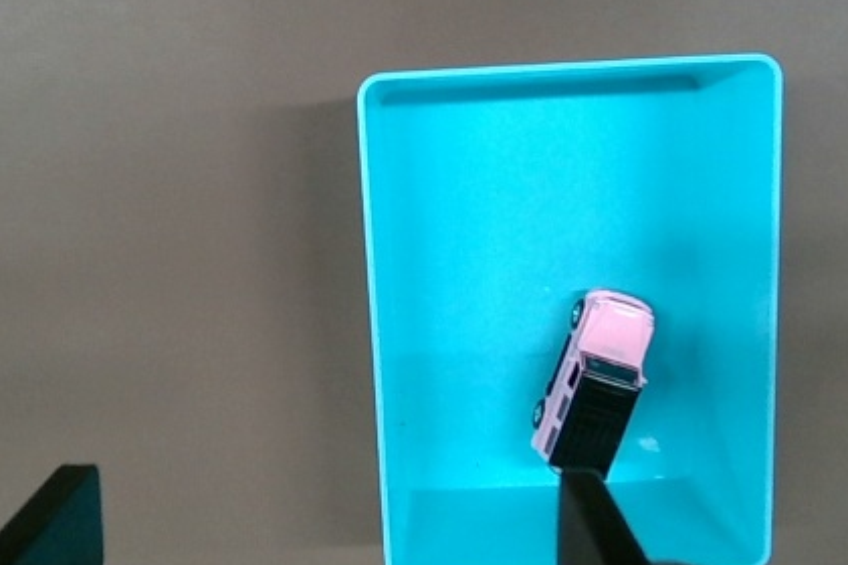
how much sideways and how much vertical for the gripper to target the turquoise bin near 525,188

Right 112 mm and up 25 mm.

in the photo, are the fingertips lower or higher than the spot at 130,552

Higher.

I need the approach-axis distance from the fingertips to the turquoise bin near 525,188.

394 mm.

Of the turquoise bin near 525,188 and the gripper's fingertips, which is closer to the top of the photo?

The turquoise bin near 525,188.

